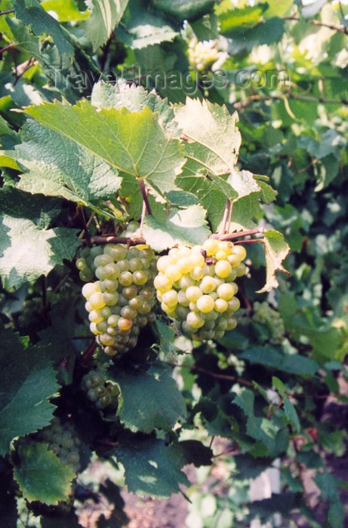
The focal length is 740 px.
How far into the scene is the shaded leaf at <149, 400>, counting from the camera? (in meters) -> Looks like 0.713 meters.
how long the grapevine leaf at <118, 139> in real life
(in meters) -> About 0.137 meters, I think.
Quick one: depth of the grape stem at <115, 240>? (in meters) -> Close to 0.674 meters.
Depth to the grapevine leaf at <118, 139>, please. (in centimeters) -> Somewhere near 62.9 centimeters.
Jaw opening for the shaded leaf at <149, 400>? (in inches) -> About 3.0 inches, judging by the image.
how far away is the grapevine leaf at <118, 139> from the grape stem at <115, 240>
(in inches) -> Estimated: 3.8 inches.
